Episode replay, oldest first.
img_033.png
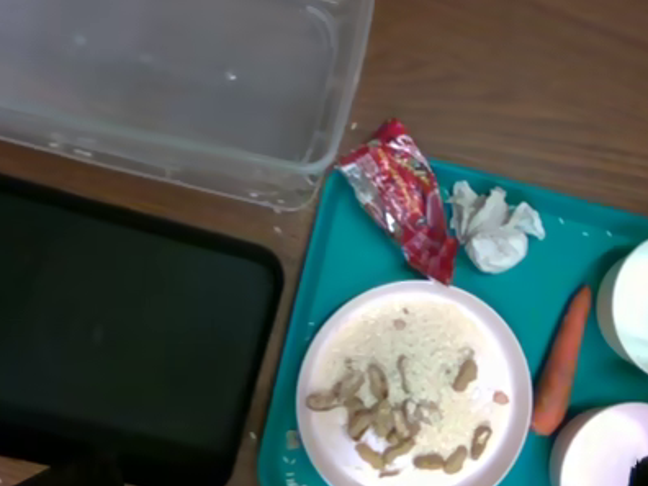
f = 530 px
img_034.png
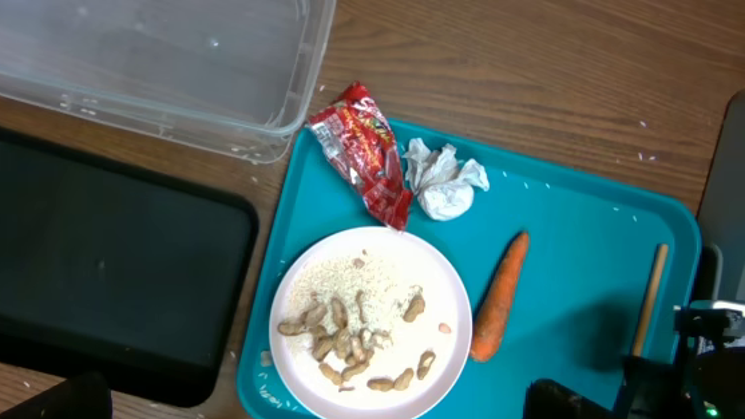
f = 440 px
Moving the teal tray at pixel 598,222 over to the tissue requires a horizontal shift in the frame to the left.
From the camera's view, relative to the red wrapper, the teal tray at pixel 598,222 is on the right.
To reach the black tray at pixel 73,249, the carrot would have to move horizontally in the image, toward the left.
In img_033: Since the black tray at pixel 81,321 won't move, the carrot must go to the left in the image to meet it.
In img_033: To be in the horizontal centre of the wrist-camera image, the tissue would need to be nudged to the left.
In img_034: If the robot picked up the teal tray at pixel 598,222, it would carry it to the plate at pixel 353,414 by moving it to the left in the frame.
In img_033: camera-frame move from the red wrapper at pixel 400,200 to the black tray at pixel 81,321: 24.6 cm left, 9.5 cm down and 1.2 cm back
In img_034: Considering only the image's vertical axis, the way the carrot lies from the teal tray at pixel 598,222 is down.
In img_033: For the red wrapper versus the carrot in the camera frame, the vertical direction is up.
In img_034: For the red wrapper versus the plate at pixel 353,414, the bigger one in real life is the plate.
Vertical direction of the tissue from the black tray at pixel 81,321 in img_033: up
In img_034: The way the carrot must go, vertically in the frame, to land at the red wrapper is up.
